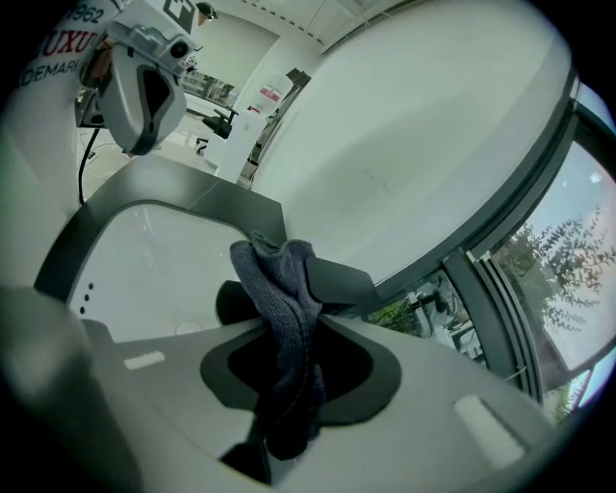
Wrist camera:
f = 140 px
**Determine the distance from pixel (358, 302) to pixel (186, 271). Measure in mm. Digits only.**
278

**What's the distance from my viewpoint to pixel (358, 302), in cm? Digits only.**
13.3

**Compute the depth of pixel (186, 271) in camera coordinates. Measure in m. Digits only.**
0.217

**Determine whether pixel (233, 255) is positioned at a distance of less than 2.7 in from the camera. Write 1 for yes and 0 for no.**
0

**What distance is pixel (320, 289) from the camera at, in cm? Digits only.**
11.4

